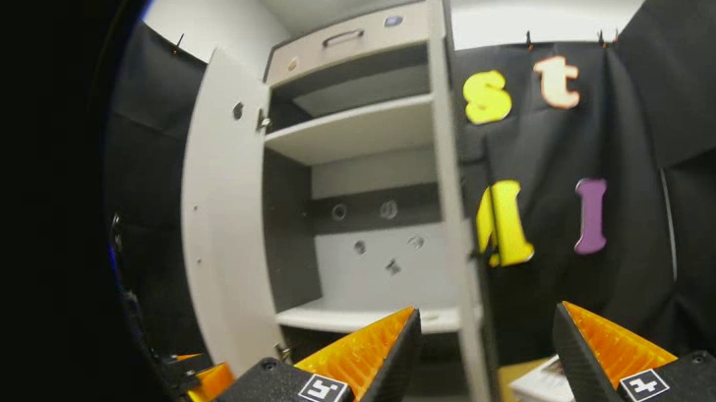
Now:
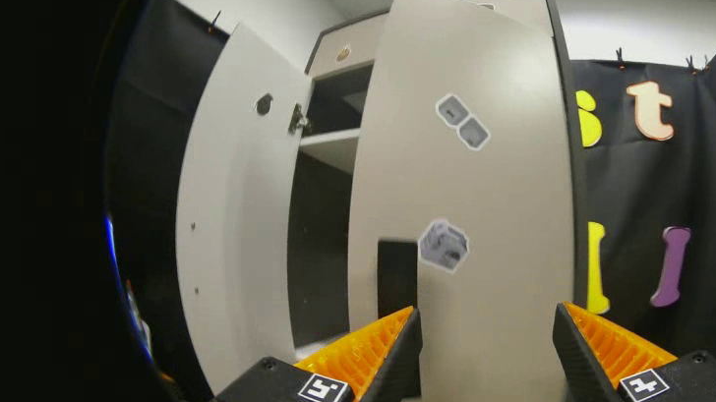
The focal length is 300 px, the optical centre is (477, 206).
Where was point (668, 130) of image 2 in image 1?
[574, 97]
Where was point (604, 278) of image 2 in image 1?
[525, 230]
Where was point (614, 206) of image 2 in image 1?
[526, 168]
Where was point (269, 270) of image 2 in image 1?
[249, 245]
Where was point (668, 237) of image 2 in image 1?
[582, 189]
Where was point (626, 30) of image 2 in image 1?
[537, 13]
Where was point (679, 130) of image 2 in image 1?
[586, 96]
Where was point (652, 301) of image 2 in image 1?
[577, 247]
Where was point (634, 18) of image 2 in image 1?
[545, 0]
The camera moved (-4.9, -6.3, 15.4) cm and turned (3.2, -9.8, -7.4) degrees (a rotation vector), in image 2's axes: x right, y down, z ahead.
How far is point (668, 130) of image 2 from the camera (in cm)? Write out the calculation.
Match in image 1: (574, 97)
Lens distortion: too large to triangulate
Depth by eye ≈ 84.8 cm
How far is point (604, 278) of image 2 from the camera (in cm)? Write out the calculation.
Match in image 1: (525, 230)
Lens distortion: too large to triangulate
Depth by eye ≈ 79.6 cm
